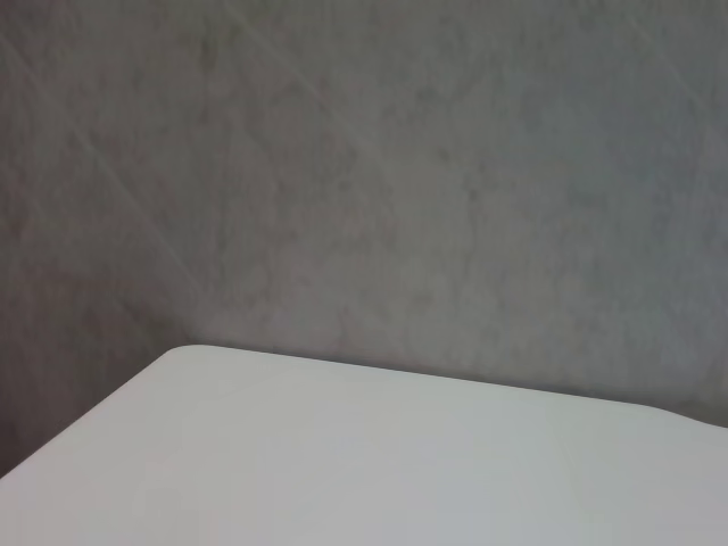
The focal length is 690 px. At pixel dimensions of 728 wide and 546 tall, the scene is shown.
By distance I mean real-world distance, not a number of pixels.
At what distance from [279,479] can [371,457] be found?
6.5cm

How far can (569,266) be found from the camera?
0.541 m

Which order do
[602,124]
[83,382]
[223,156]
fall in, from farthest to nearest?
[83,382] > [223,156] > [602,124]

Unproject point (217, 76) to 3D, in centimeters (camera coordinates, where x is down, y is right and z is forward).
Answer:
(-15.8, -11.0, 55.3)

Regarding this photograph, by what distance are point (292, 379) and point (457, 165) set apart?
0.215 m

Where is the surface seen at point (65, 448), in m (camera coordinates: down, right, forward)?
(0.108, -0.182, 0.438)

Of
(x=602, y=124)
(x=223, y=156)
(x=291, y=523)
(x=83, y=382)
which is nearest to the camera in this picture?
(x=291, y=523)

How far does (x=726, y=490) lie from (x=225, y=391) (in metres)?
0.347

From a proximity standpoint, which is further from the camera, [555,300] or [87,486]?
[555,300]

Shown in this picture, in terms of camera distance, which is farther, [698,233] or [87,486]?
[698,233]

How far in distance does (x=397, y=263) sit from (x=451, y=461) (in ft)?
0.568

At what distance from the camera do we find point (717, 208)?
1.689 feet

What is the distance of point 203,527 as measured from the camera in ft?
1.214

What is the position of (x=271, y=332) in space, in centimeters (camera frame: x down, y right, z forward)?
(4.9, -7.3, 59.8)

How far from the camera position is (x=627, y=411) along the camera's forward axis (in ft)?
1.763

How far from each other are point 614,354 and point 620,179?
138 mm

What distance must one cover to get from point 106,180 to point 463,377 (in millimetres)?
343

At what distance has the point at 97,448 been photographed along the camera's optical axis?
0.441 metres

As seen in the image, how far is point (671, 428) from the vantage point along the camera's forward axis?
1.688 ft

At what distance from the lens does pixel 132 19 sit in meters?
0.554

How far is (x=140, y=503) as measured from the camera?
0.386 m

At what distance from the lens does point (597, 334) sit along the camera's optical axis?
551 mm

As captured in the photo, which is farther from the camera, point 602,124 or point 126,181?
point 126,181
